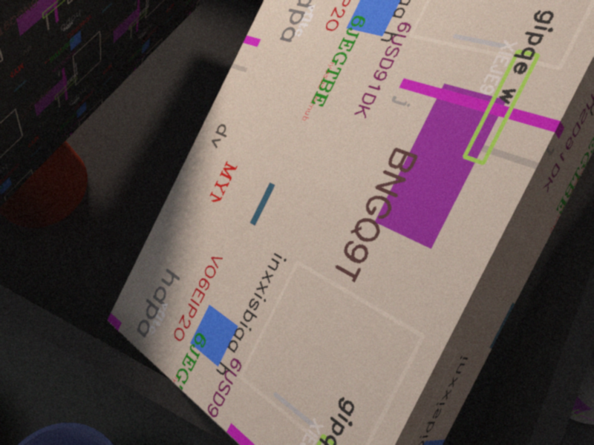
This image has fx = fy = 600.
So which is further, pixel (106, 276) or pixel (59, 22)?
(1) pixel (59, 22)
(2) pixel (106, 276)
2

Any idea how far pixel (64, 436) is from pixel (449, 211)?
(1) 32.6 cm
(2) 335.7 cm
(3) 154.3 cm
(4) 71.0 cm
1

Camera distance of pixel (64, 436)?
(1) 42.7 cm
(2) 89.5 cm
1

Which is farther away in this picture, pixel (99, 230) or pixel (446, 105)?
(1) pixel (99, 230)
(2) pixel (446, 105)
1

Compared with pixel (162, 35), is pixel (449, 211) closer to the camera?
(1) No
(2) Yes
2

How far is pixel (446, 105) away from pixel (106, 276)?
(1) 104.8 cm
(2) 52.0 cm
(3) 73.8 cm
(4) 36.6 cm
4

